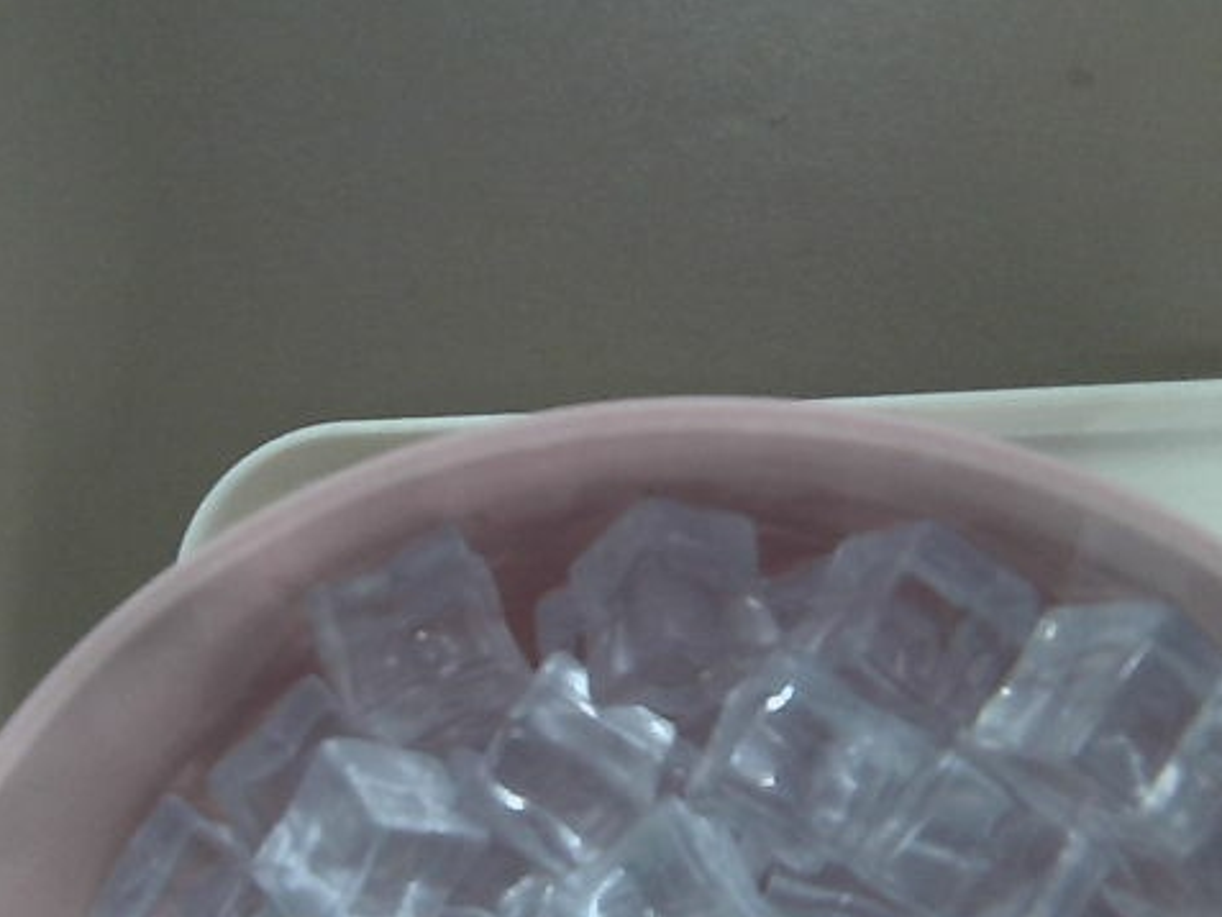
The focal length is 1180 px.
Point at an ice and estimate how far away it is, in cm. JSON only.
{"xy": [372, 843], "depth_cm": 16.3}
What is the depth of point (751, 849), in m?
0.161
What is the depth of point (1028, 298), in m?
0.219
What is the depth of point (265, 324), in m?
0.234
